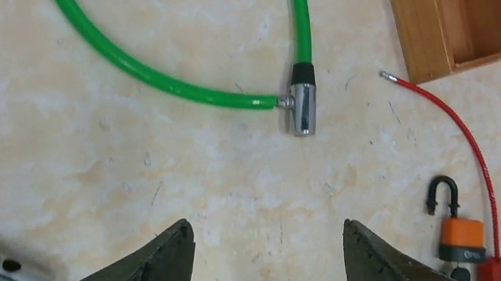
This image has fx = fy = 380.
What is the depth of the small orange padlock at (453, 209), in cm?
36.7
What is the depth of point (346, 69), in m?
0.34
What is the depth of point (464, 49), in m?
0.38
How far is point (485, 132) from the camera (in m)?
0.40
